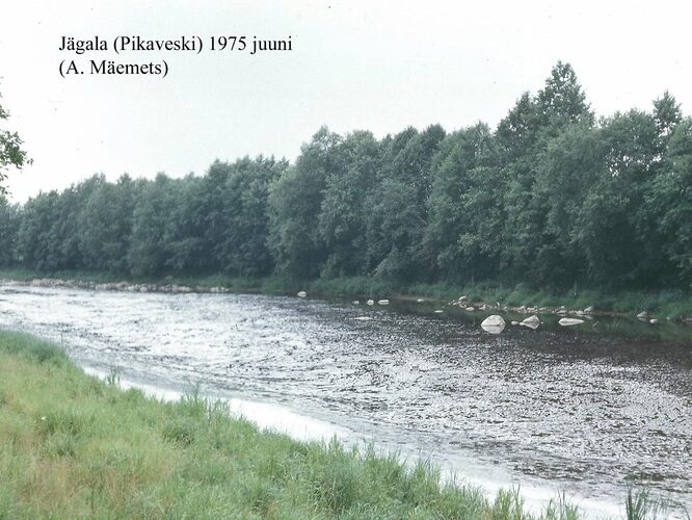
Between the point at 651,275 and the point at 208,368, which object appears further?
the point at 651,275

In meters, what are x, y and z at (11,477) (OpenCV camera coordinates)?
(-3.64, 2.37, 6.86)

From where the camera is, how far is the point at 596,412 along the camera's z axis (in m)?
14.9

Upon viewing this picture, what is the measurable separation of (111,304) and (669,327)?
38.8 metres

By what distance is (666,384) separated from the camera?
1767 cm

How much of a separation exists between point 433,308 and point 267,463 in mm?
37004

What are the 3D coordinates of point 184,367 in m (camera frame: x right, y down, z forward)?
(-5.52, 3.68, 21.52)

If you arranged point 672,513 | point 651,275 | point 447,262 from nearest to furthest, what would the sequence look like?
point 672,513, point 651,275, point 447,262

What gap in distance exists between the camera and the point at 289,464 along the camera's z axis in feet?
29.2

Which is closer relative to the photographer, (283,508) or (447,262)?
(283,508)

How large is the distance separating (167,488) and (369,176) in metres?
61.5

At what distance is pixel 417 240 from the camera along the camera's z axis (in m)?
58.9

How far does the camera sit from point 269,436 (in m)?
10.8

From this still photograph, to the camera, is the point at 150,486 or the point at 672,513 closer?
the point at 150,486

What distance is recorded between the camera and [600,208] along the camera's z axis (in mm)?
38406

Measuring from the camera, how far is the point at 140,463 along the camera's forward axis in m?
7.71

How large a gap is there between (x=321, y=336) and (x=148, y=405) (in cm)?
1740

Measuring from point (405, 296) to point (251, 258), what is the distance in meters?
29.1

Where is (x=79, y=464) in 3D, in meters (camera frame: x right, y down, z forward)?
(-3.26, 2.50, 7.71)

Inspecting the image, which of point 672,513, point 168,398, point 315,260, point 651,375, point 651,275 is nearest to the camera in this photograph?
point 672,513

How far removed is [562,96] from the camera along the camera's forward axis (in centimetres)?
5344

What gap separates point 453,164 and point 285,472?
1959 inches

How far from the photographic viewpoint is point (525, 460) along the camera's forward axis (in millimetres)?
11578
